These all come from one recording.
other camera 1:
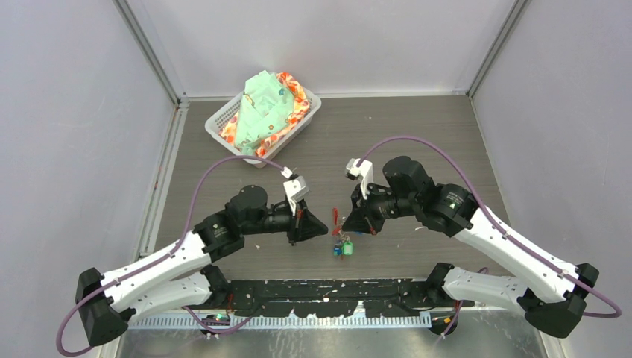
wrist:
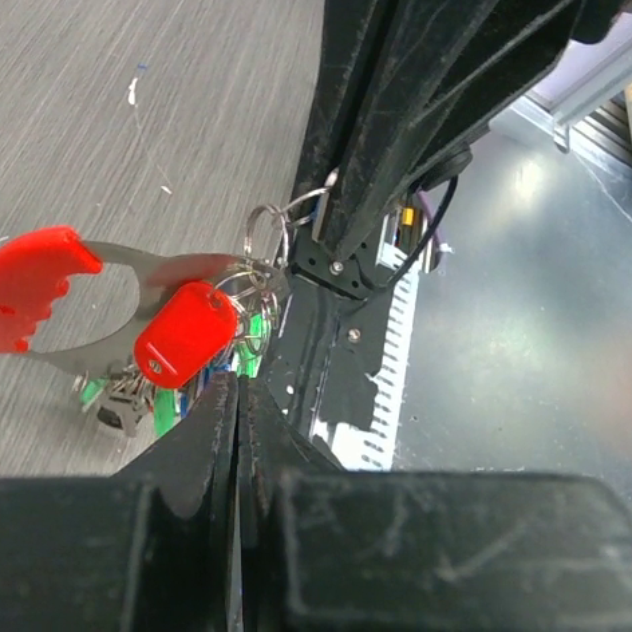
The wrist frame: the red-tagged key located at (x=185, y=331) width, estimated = 23 mm.
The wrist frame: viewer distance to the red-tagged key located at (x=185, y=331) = 183 mm.
